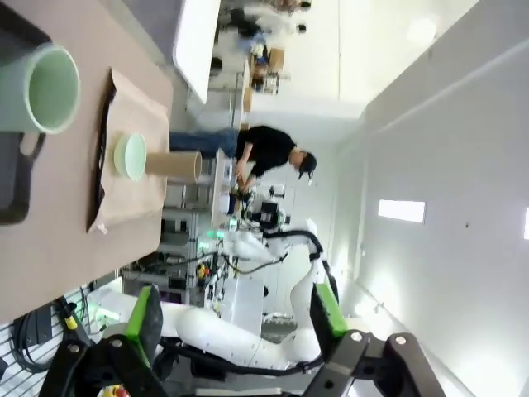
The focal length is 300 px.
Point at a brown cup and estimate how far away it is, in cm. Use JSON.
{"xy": [174, 164], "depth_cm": 82.6}
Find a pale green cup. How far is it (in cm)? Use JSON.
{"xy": [41, 87], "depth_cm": 25.5}
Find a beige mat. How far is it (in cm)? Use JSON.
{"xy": [125, 199], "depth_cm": 71.5}
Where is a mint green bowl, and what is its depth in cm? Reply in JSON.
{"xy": [129, 156], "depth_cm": 63.6}
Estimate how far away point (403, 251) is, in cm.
255.9
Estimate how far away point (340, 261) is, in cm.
426.6
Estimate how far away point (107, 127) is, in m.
0.584
